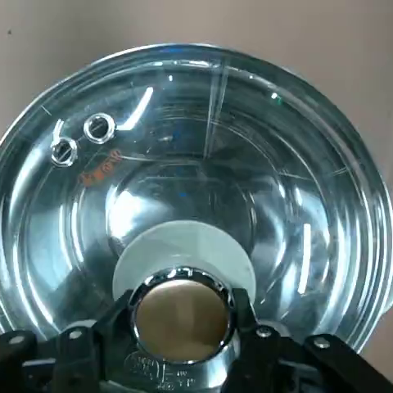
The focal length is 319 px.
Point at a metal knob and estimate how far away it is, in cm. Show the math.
Location: (182, 314)
Opposite edges: (135, 321), (228, 321)
Apparent span = 228 − 135 = 93 px
True span ≈ 3.8 cm
Distance from the camera = focal length × true span ÷ apparent span = 319 × 3.8 ÷ 93 = 13.0 cm
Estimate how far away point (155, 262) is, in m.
0.151
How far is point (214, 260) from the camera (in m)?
0.159
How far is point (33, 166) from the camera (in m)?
0.195
